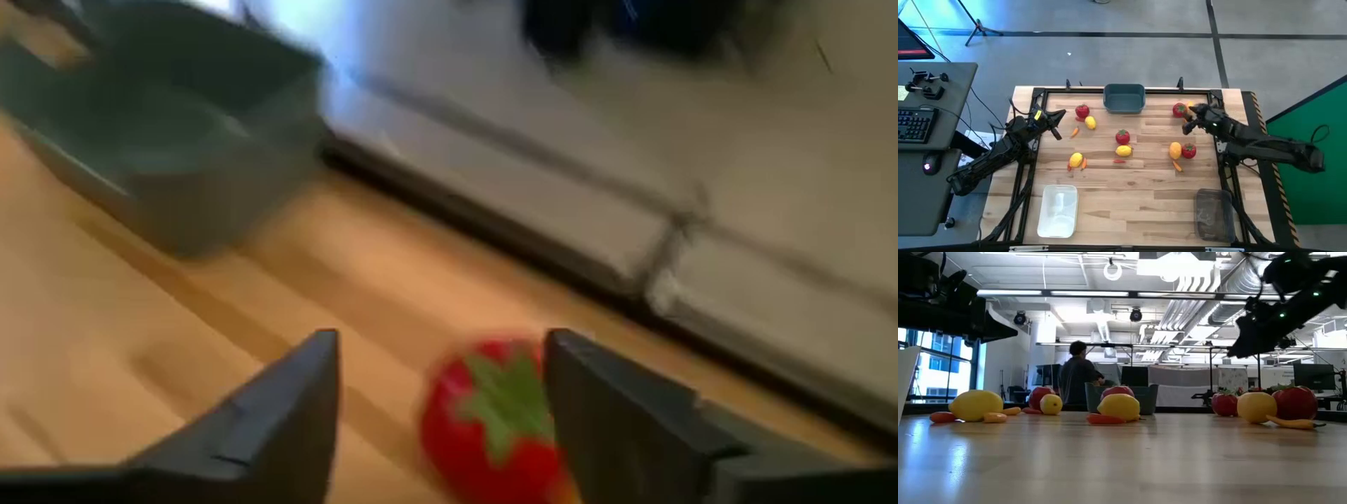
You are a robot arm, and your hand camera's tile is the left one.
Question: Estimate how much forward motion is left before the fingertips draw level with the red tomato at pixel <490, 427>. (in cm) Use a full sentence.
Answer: The approach-axis offset between the TCP and the red tomato at pixel <490, 427> is 7.2 cm.

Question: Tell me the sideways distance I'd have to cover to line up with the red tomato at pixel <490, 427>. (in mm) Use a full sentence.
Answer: The off-center distance of the red tomato at pixel <490, 427> from the gripper centerline is 23 mm to the right.

